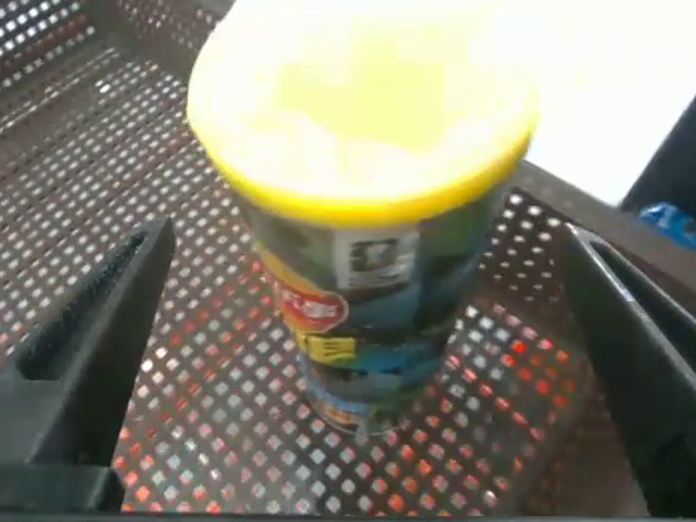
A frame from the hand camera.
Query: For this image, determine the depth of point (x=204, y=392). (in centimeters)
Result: Around 27.4 centimeters
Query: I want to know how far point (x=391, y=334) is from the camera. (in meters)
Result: Around 0.134 meters
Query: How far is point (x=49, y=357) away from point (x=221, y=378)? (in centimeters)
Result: Around 20.4 centimeters
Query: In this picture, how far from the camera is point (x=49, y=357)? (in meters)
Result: Around 0.081 meters
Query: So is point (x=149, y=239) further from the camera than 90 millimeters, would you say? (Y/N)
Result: Y
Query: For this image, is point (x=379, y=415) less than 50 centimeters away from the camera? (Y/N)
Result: Y
